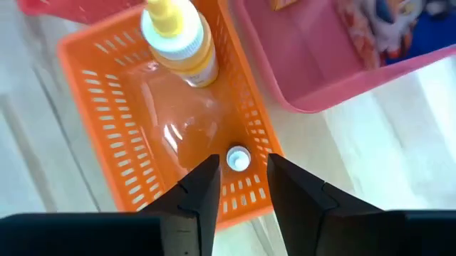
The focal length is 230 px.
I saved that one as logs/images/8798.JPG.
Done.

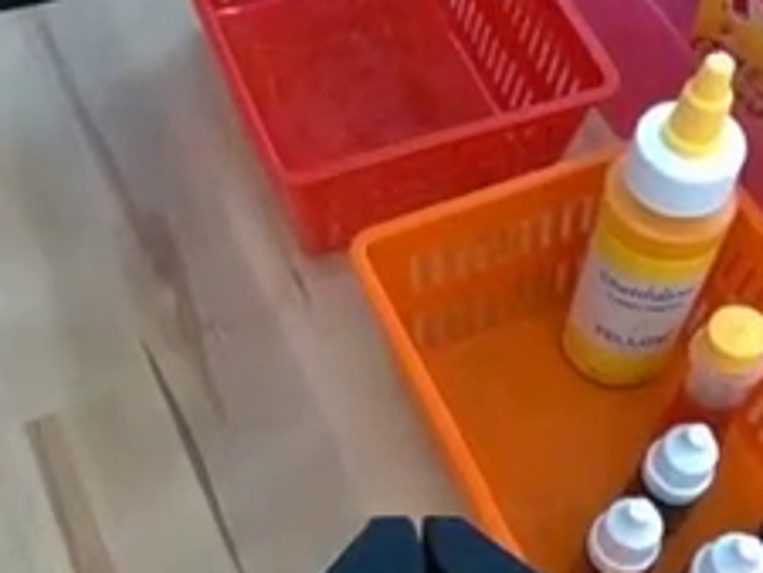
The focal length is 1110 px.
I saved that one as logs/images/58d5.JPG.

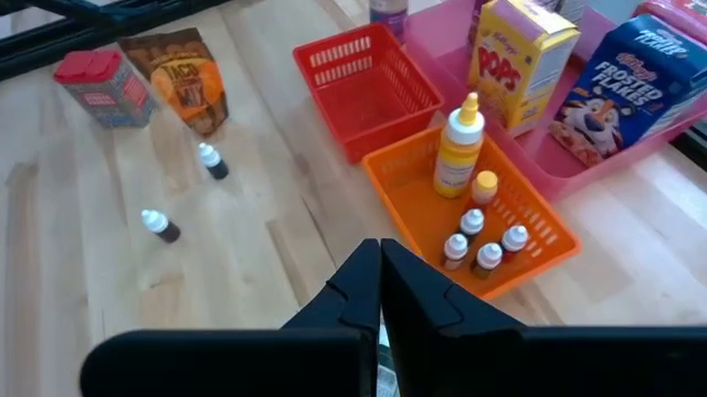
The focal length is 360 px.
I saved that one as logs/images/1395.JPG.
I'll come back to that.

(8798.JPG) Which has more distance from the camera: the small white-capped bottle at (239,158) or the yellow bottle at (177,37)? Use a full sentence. When the yellow bottle at (177,37) and the small white-capped bottle at (239,158) are compared by camera distance, the farther is the small white-capped bottle.
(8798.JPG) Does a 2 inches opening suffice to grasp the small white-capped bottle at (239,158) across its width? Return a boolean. True
